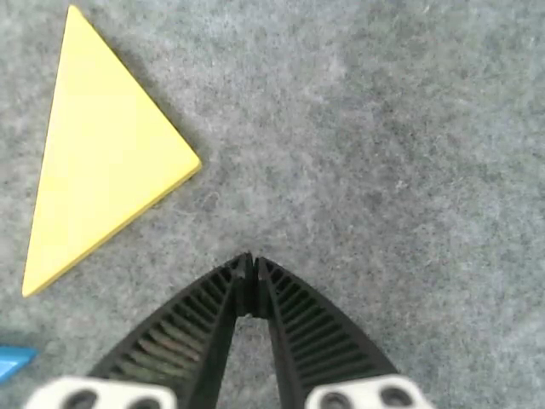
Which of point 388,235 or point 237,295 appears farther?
point 388,235

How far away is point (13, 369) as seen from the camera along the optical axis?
115mm

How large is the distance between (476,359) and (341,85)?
0.11m

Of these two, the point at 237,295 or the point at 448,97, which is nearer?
the point at 237,295

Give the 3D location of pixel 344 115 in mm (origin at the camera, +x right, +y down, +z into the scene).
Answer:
(28, -31, 141)

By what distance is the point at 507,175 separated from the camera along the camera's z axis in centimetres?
14.5

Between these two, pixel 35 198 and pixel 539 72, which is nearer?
pixel 35 198

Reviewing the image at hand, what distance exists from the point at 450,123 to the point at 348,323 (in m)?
0.09

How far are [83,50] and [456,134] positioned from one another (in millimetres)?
134

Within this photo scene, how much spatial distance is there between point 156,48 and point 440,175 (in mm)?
112

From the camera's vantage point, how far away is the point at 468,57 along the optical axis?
0.15 m

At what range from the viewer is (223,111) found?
13.7cm

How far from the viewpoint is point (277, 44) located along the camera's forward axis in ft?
0.46

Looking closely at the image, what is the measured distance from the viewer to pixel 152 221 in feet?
0.43

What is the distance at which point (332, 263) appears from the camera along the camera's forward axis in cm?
13.6

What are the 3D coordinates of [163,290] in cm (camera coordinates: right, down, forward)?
(-3.5, 3.0, 13.0)

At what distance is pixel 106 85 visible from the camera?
12.8 centimetres

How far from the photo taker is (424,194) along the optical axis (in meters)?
0.14

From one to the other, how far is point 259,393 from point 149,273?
0.177 feet

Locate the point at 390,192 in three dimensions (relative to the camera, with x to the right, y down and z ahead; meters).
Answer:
(0.044, -0.003, 0.140)

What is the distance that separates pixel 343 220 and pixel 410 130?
1.65 inches
